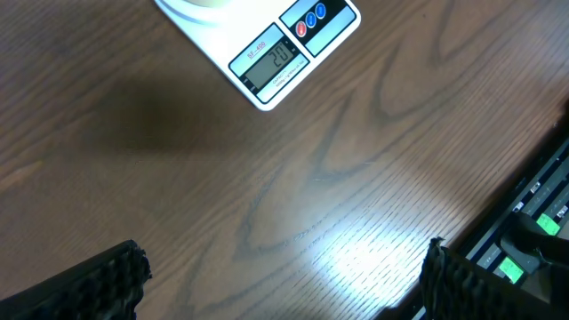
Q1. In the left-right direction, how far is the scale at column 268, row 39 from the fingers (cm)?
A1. Left 1.9 cm

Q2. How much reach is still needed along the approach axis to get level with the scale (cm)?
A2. Around 25.0 cm

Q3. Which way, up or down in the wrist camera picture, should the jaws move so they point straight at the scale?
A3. Up

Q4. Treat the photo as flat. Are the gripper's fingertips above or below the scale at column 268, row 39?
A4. Below

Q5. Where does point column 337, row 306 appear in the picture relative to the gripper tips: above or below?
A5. Below

